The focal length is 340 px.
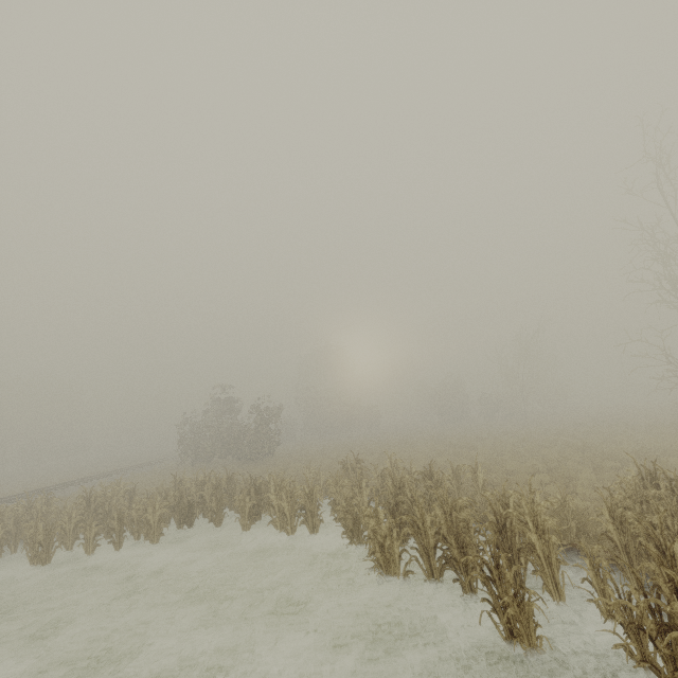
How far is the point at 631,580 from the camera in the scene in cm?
589

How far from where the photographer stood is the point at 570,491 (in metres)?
10.7

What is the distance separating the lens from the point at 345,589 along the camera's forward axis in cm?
807

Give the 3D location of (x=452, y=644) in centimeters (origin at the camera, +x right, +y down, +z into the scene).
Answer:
(193, 518, 574)

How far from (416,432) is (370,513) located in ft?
105

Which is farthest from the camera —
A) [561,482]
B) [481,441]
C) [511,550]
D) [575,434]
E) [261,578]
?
[481,441]

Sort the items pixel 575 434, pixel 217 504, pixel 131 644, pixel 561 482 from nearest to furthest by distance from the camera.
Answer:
pixel 131 644 → pixel 561 482 → pixel 217 504 → pixel 575 434

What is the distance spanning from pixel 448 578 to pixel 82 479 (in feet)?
107

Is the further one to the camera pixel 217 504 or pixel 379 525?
pixel 217 504

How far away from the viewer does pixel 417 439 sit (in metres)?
30.1

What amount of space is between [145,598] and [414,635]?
6.94 m

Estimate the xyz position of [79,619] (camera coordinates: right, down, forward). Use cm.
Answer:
(-614, 664, 804)

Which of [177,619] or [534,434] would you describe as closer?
[177,619]

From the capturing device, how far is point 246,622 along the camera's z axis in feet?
23.9

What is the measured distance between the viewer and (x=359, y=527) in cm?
959

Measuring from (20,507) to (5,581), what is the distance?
393 centimetres

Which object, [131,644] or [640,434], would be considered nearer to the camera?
[131,644]

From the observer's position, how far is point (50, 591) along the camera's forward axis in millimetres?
9539
